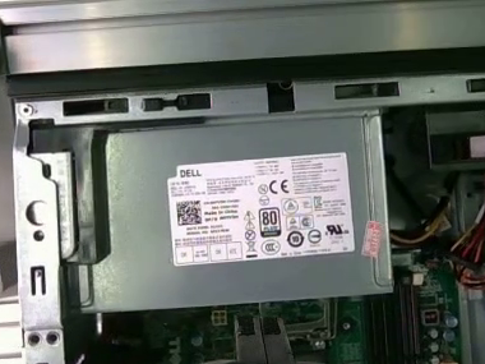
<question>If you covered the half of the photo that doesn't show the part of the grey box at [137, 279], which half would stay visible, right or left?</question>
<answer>left</answer>
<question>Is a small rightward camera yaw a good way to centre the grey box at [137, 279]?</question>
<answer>no</answer>
